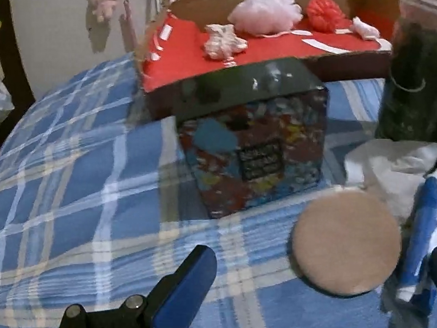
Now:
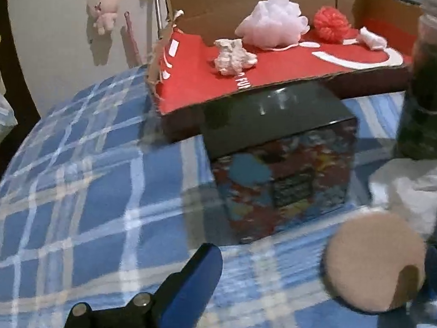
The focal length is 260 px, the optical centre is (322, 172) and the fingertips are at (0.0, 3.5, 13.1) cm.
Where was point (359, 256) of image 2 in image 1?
[329, 236]
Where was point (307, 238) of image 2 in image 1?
[276, 214]
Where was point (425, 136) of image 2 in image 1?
[405, 115]
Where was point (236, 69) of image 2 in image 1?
[225, 53]
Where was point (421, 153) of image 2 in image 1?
[401, 134]
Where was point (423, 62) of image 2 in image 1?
[404, 40]
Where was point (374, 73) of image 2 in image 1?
[360, 57]
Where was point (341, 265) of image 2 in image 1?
[310, 244]
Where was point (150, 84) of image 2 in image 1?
[136, 62]
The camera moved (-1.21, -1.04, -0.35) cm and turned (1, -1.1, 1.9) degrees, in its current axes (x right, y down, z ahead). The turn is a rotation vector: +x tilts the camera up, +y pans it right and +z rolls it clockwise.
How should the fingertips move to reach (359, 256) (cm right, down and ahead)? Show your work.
Same point in image 1: (329, 236)
Lens distortion: small
Without the rotation = (329, 236) rotated by (-1, 1.1, -1.9) degrees = (336, 241)
Disparity in x = 336 - 359 = -23 px
Pixels from centre = 336 - 322 = 14 px
Depth = (focal length * move right - pixels from centre * move ahead) / disparity = (260 * (-1.21) - 14 * (-0.35)) / (-23) = (-314.6 - (-4.9)) / (-23) = -309.7 / (-23) = 13.5 cm
Right of the camera ≈ 2.0 cm
Down from the camera ≈ 4.6 cm
From the fingertips = (right, down, depth) - fingertips = (2.0, 4.6, 13.5) - (0.0, 3.5, 13.1) = (2.0, 1.1, 0.4) cm
Would the fingertips close on that exact spot? maybe
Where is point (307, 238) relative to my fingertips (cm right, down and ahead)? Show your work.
Same point in image 1: (276, 214)
Lens distortion: small
Without the rotation = (276, 214) rotated by (-1, 1.1, -1.9) degrees = (282, 220)
Disparity in x = 282 - 307 = -25 px
Pixels from centre = 282 - 322 = -40 px
Depth = (focal length * move right - pixels from centre * move ahead) / disparity = (260 * (-1.21) - (-40) * (-0.35)) / (-25) = (-314.6 - 14) / (-25) = -328.6 / (-25) = 13.1 cm
Right of the camera = (x - centre x) * depth / focal length = (307 - 322) * 13.1 / 260 = -0.8 cm
Down from the camera = (y - centre y) * depth / focal length = (238 - 172) * 13.1 / 260 = 3.3 cm
From the fingertips = (right, down, depth) - fingertips = (-0.8, 3.3, 13.1) - (0.0, 3.5, 13.1) = (-0.8, -0.2, 0.0) cm
Would the fingertips close on that exact spot? yes
